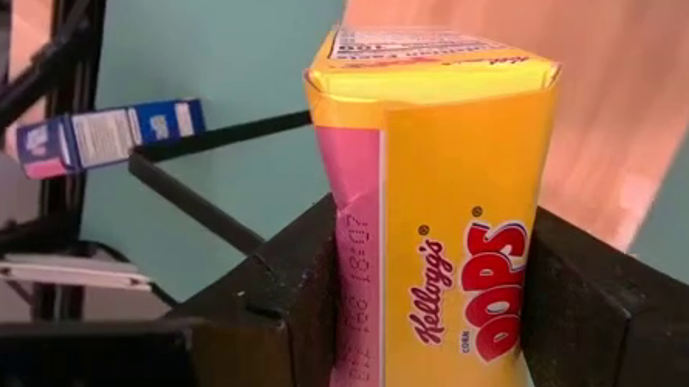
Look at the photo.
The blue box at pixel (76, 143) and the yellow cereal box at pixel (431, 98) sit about 36.1 centimetres from each other.
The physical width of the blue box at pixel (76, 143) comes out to 3.9 centimetres.
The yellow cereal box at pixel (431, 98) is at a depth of 7.0 centimetres.
